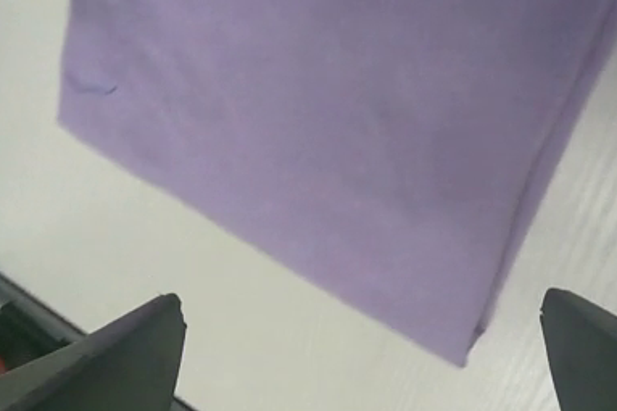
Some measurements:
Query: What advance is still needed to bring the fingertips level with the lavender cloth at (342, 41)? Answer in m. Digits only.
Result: 0.131
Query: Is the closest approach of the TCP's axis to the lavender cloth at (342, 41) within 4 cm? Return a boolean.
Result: True
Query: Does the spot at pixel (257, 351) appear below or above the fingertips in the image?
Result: Below
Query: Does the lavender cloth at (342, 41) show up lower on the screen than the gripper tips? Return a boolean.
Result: False
